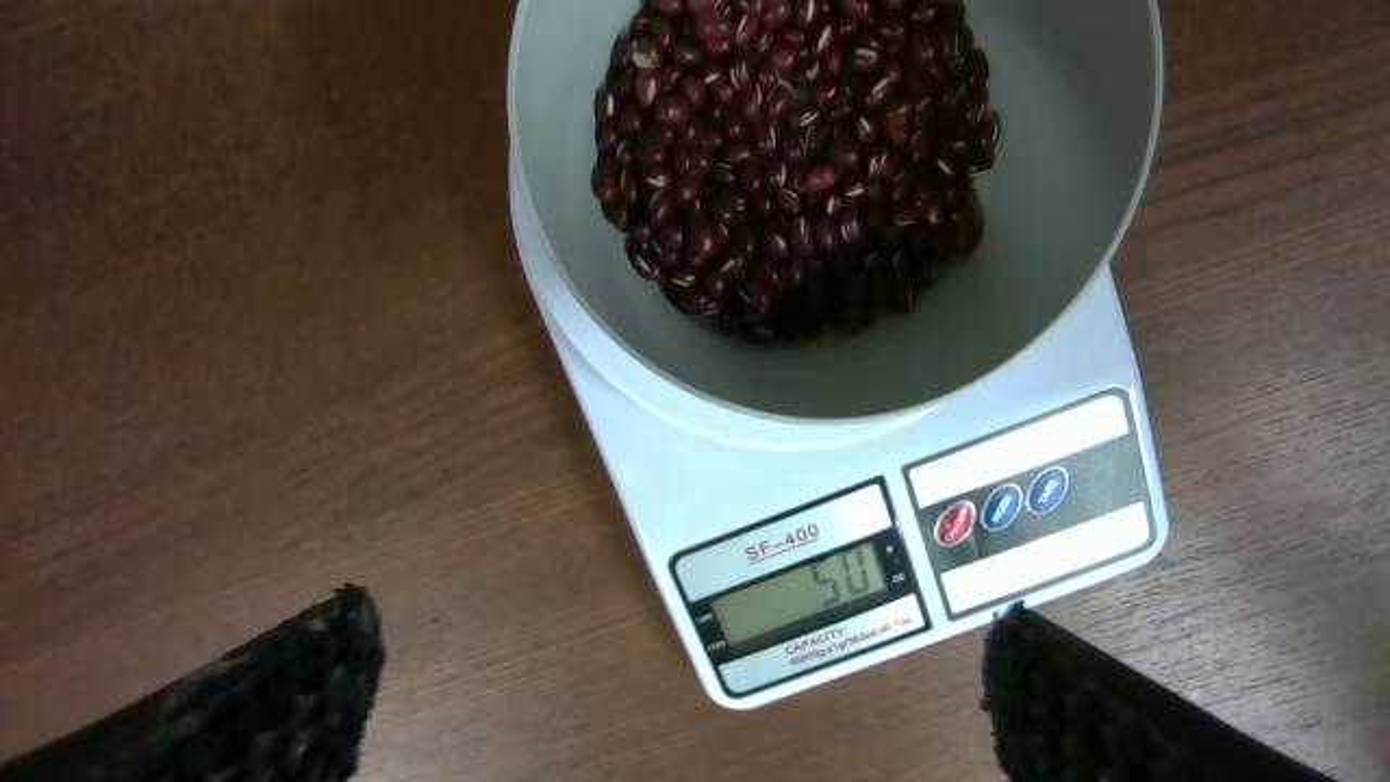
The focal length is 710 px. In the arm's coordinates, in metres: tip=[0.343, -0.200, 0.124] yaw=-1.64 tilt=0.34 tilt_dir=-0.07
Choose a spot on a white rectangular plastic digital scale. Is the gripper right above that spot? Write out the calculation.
White rectangular plastic digital scale: at (841, 544)
Where the gripper would land: (693, 466)
Error right in the image ≈ 0.045 m
Error up in the image ≈ -0.024 m
Image right, in the arm's axes = (cos(yaw), sin(yaw)) = (cos(-1.64), sin(-1.64)) = (-0.069, -0.998)
Image up, in the arm's axes = (-sin(yaw), cos(yaw)) = (0.998, -0.069)
Move = error right × image right + error up × image up = 0.045 × (-0.069, -0.998) + (-0.024) × (0.998, -0.069) = (-0.027, -0.043) m
Goal = tip + move = (0.343, -0.200) + (-0.027, -0.043) = (0.316, -0.243) m
Distance to move = √((-0.027)² + (-0.043)²) = 0.051 m
Lined up (within 0.02 m)? 0.051 ≥ 0.02, so no
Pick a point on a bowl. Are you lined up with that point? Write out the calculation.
Bowl: at (1073, 51)
Where the gripper would land: (693, 466)
Error right in the image ≈ 0.076 m
Error up in the image ≈ 0.098 m
Image right, in the arm's axes = (cos(yaw), sin(yaw)) = (cos(-1.64), sin(-1.64)) = (-0.069, -0.998)
Image up, in the arm's axes = (-sin(yaw), cos(yaw)) = (0.998, -0.069)
Move = error right × image right + error up × image up = 0.076 × (-0.069, -0.998) + 0.098 × (0.998, -0.069) = (0.093, -0.083) m
Goal = tip + move = (0.343, -0.200) + (0.093, -0.083) = (0.436, -0.283) m
Distance to move = √(0.093² + (-0.083)²) = 0.125 m
Lined up (within 0.02 m)? 0.125 ≥ 0.02, so no
